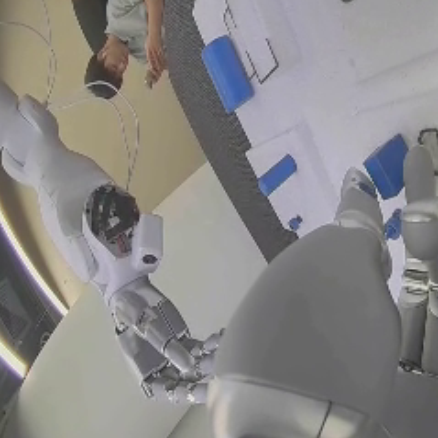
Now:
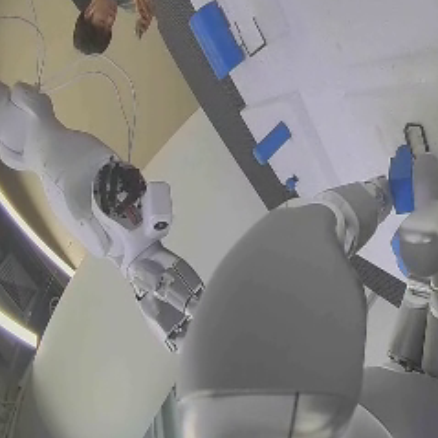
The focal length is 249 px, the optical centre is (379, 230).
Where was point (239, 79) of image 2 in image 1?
[245, 118]
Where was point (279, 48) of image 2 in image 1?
[289, 75]
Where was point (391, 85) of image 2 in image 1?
[405, 92]
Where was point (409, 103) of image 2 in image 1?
[423, 107]
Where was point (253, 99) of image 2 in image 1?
[259, 139]
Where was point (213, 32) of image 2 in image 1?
[224, 64]
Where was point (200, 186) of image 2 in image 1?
[201, 242]
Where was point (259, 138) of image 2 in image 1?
[262, 172]
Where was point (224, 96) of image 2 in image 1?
[229, 138]
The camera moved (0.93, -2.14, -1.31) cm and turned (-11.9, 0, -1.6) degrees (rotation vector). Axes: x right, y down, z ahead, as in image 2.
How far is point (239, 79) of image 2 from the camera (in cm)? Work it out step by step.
In image 1: (245, 118)
Lens distortion: too large to triangulate
Depth ~ 25.2 cm
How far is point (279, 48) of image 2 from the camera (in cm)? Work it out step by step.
In image 1: (289, 75)
Lens distortion: too large to triangulate
Depth ~ 16.7 cm
